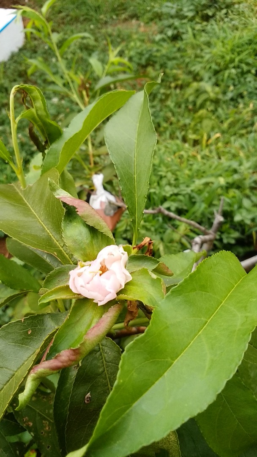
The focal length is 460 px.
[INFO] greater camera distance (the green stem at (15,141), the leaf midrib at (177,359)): green stem
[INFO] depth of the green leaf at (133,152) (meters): 0.287
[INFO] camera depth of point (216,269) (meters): 0.242
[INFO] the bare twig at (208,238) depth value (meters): 0.441
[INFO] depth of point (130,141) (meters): 0.288
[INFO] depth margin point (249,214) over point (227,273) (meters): 0.401
